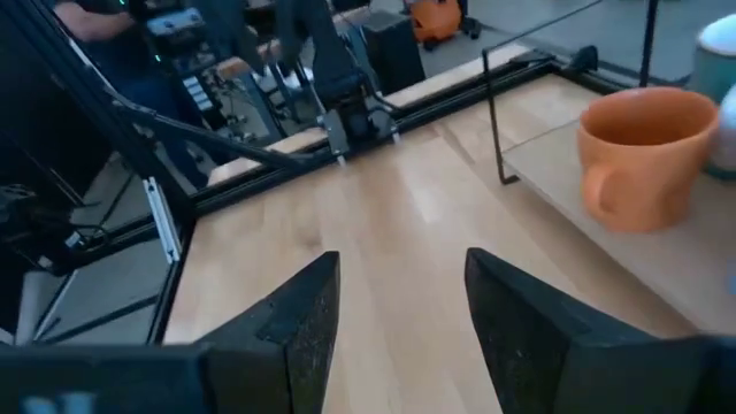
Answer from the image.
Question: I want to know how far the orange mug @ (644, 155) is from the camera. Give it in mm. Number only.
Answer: 259

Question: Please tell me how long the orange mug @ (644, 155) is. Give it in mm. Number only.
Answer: 119

